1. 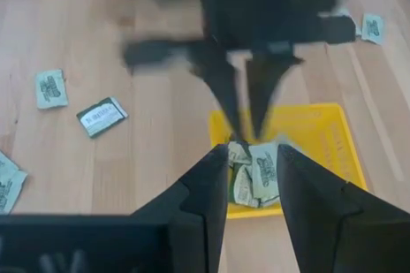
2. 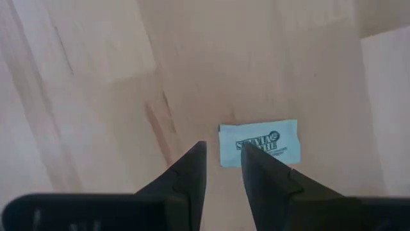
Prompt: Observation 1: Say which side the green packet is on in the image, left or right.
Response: left

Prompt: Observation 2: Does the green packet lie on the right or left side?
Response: right

